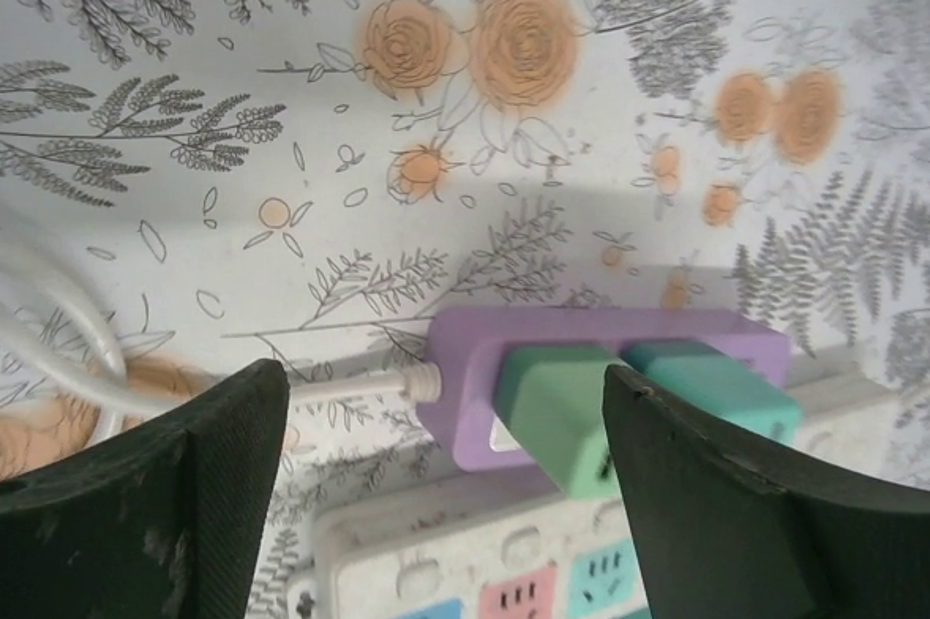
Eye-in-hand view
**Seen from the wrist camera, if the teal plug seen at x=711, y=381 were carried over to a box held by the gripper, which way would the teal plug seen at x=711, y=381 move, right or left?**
Left.

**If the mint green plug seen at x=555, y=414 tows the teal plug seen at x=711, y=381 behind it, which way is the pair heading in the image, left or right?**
Left.

